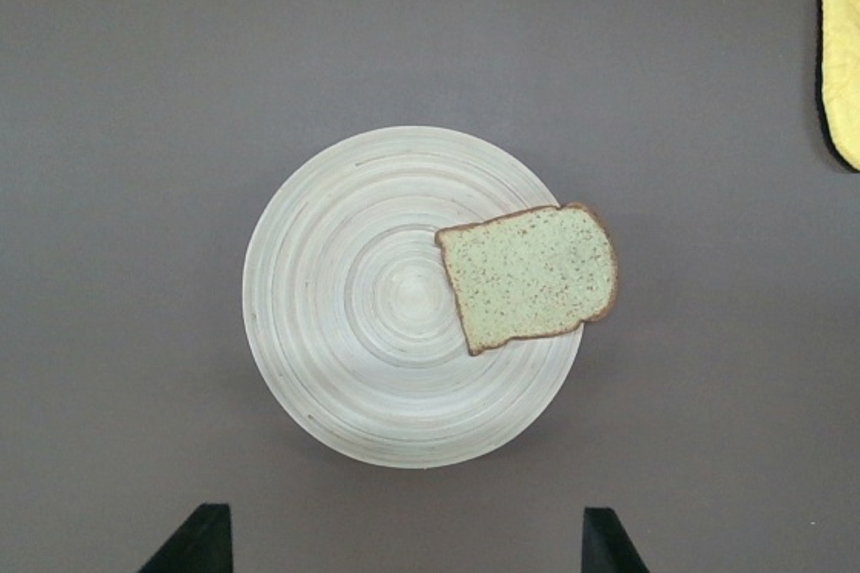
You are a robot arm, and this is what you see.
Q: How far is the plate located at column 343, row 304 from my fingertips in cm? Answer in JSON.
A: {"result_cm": 38.8}
